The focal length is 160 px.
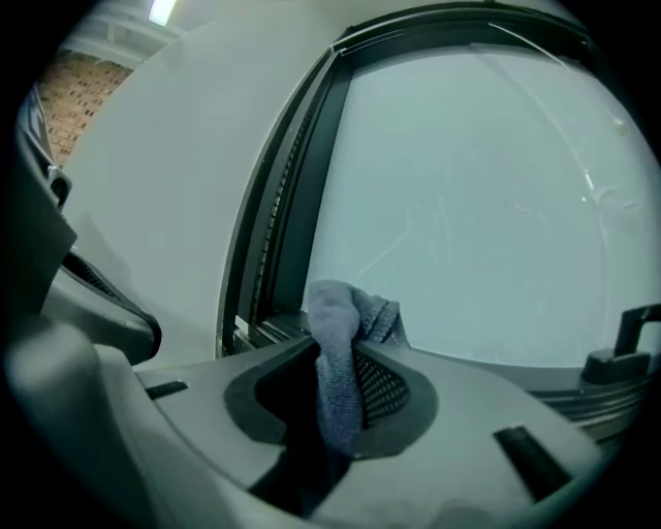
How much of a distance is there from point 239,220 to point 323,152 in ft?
0.588

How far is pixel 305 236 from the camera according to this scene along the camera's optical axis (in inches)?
8.82

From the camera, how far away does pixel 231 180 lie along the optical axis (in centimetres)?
20.8

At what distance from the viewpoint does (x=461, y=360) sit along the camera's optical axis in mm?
108

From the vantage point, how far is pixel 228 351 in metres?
0.185

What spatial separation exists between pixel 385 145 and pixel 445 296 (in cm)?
22.4

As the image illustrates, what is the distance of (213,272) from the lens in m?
0.202

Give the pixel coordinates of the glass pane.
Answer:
(497, 186)

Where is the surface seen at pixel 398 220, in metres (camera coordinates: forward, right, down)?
(0.173, 0.079, -0.049)

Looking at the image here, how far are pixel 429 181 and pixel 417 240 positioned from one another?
7.7cm

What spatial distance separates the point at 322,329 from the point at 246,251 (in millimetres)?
169

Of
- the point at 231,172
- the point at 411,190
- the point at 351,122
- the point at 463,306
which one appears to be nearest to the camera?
the point at 463,306

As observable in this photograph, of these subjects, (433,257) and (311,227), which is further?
(311,227)

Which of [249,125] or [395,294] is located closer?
[395,294]

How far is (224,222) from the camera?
0.210m

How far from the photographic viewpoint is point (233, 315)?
19.4 cm

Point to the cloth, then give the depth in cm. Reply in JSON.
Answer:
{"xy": [334, 311], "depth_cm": 10.2}

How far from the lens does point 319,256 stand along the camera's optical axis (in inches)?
8.99

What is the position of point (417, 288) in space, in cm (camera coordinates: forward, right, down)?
(14.8, 9.0, 2.8)

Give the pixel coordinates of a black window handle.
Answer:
(619, 347)
